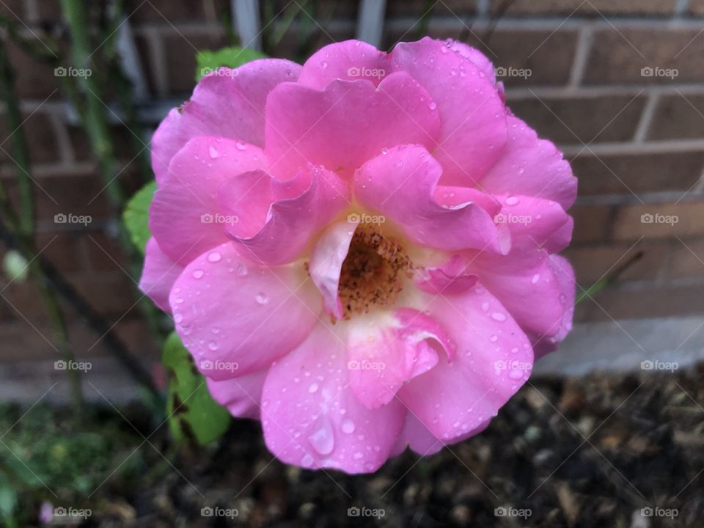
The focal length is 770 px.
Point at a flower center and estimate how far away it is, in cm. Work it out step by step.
Location: (371, 272)
Edge pixels: (349, 318), (383, 236)
Size in pixels = √((383 − 349)² + (318 − 236)²) = 89 px
Physical size ≈ 2.1 cm
Depth = focal length × physical size ÷ size in pixels = 770 × 2.1 ÷ 89 = 18.2 cm
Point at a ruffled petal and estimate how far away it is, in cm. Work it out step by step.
Location: (345, 123)
Edge pixels: (266, 136), (435, 108)
Size in pixels = √((435 − 266)² + (136 − 108)²) = 171 px
Physical size ≈ 3.3 cm
Depth = focal length × physical size ÷ size in pixels = 770 × 3.3 ÷ 171 = 14.9 cm
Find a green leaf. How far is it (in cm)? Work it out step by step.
Location: (190, 398)
Edge pixels: (168, 338), (207, 442)
Size in pixels = √((207 − 168)² + (442 − 338)²) = 111 px
Physical size ≈ 2.9 cm
Depth = focal length × physical size ÷ size in pixels = 770 × 2.9 ÷ 111 = 20.1 cm
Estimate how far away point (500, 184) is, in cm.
16.0
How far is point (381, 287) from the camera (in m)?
0.185
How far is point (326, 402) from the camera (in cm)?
16.4
